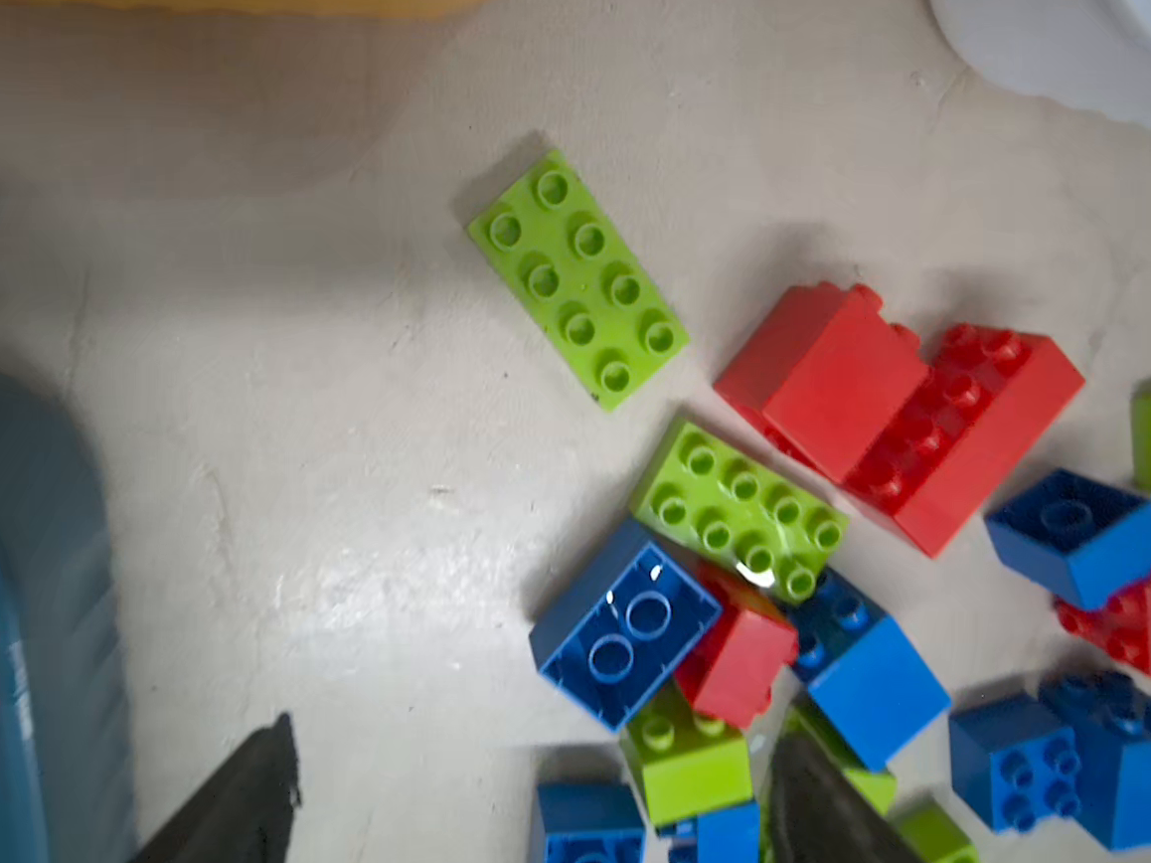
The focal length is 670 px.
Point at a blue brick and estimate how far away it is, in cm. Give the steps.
Location: (612, 638)
Edge pixels: (566, 693), (675, 563)
Size in the image = √((675 − 566)² + (693 − 563)²) = 170 px
Actual size ≈ 4.8 cm
Distance = focal length × actual size / size in the image = 670 × 4.8 / 170 = 18.9 cm
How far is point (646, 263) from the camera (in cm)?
19.7
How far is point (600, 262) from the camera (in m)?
0.18
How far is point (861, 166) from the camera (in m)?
0.20
